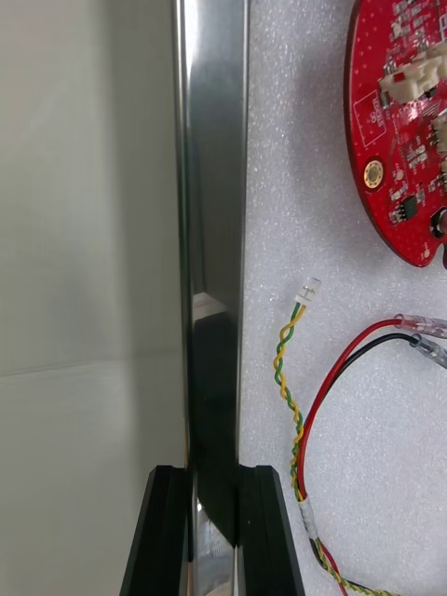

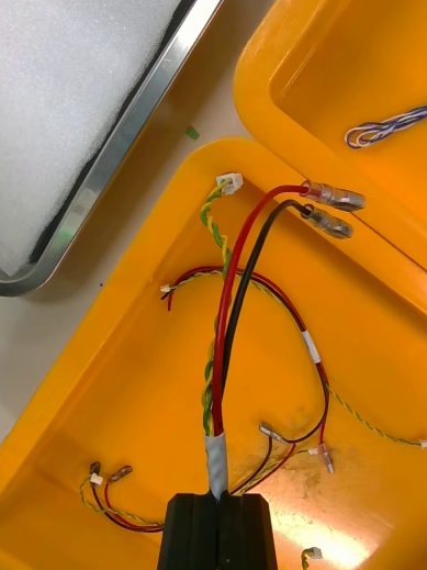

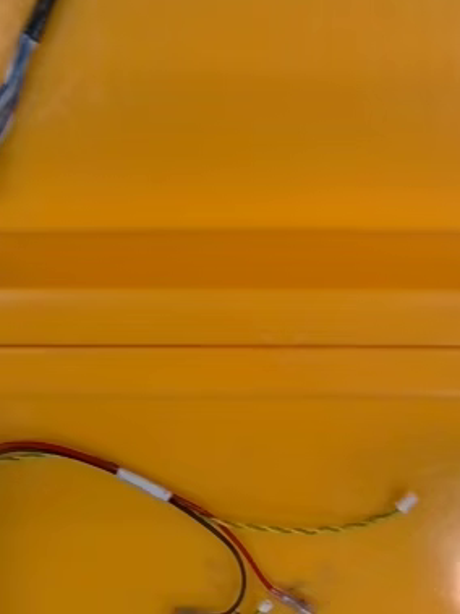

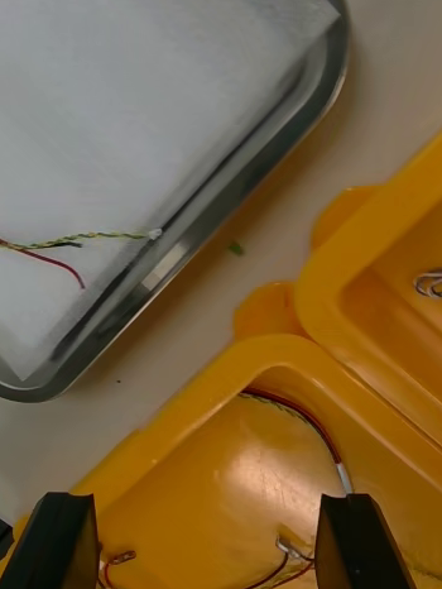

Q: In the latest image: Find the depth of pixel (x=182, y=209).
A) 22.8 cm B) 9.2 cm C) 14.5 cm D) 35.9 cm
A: A) 22.8 cm
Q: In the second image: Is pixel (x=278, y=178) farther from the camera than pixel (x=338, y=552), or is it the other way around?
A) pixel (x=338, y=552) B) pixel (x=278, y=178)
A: A) pixel (x=338, y=552)
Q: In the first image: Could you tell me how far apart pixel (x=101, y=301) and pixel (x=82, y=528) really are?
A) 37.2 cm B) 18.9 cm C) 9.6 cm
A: C) 9.6 cm
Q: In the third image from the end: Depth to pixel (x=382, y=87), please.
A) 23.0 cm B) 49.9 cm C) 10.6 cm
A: A) 23.0 cm
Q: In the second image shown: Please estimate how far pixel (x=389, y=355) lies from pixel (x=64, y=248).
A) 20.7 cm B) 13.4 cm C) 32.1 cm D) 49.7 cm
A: A) 20.7 cm
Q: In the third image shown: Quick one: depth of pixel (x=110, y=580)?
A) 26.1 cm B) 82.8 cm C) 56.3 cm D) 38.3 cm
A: A) 26.1 cm
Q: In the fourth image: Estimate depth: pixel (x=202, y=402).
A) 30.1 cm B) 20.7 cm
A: B) 20.7 cm
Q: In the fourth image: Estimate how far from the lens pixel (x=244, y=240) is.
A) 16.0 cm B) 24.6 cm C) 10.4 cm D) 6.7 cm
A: B) 24.6 cm
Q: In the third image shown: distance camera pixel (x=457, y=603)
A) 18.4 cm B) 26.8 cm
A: B) 26.8 cm
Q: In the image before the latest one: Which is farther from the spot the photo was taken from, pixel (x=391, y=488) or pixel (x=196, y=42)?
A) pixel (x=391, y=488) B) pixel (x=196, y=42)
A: A) pixel (x=391, y=488)
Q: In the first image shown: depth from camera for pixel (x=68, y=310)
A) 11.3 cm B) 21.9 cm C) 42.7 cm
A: A) 11.3 cm
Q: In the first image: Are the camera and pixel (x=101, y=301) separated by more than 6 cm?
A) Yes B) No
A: A) Yes
